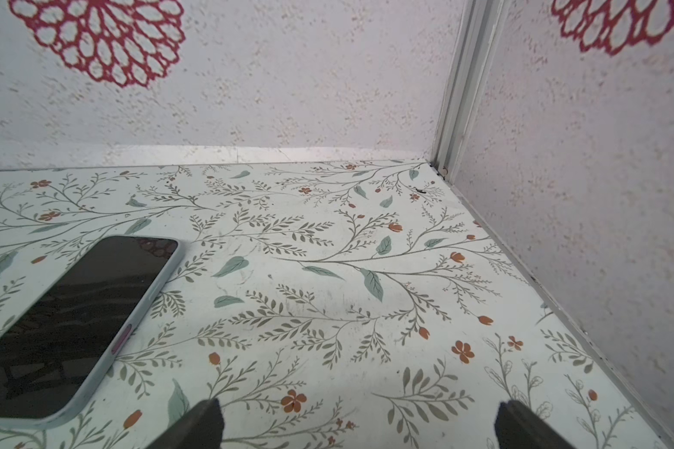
In which lateral direction, left or right, does the phone sit relative to the gripper? Answer: left
What's the depth to the phone? Roughly is fine. Don't use digits. Answer: one hundred ninety-seven millimetres
